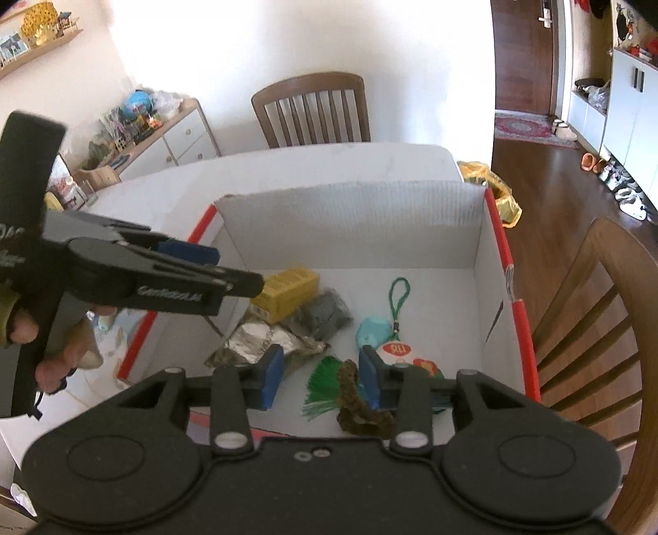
The longest visible dimension of the yellow box is 3 inches.
The yellow box appears at a camera distance of 11 inches.
